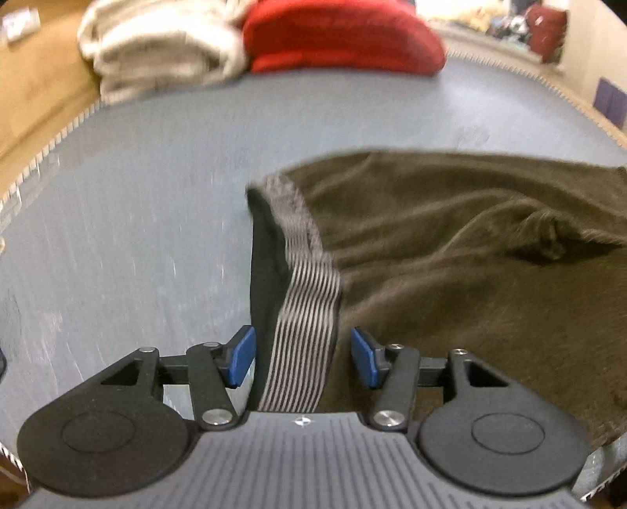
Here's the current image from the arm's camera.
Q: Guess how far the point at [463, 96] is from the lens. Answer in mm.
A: Around 651 mm.
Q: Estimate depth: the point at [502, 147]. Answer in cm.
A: Its depth is about 47.6 cm.
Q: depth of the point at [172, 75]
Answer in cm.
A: Estimated at 73.9 cm.
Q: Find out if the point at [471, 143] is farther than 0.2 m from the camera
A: yes
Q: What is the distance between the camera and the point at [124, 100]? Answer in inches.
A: The point at [124, 100] sits about 31.0 in away.
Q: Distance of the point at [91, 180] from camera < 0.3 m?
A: no
